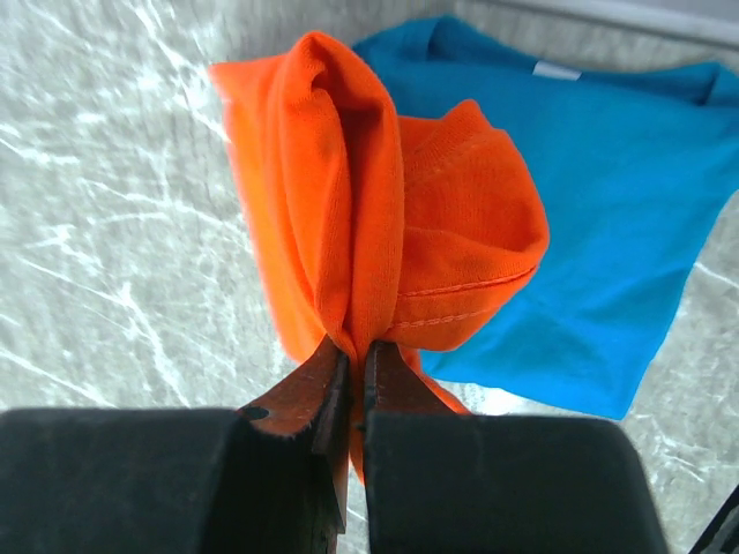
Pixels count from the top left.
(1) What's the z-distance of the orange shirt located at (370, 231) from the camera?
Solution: 12.8cm
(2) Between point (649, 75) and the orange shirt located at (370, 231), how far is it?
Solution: 22.0cm
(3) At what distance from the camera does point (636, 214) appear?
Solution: 26.0cm
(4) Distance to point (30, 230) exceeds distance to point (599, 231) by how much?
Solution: 9.5cm
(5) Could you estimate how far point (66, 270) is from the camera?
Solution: 37.2cm
